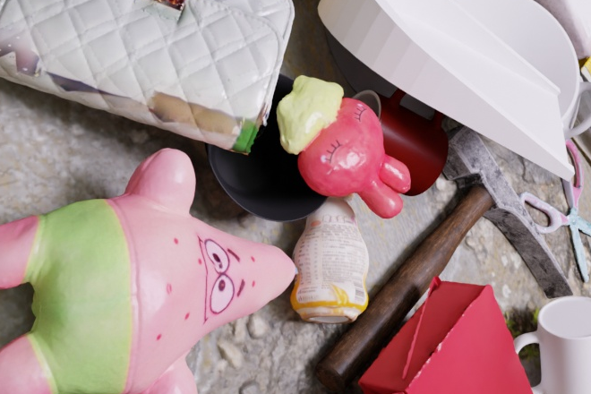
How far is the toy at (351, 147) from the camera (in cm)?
66.0
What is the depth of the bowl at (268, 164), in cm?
66.5
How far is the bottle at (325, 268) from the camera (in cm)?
67.8
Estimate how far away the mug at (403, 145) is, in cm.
74.4
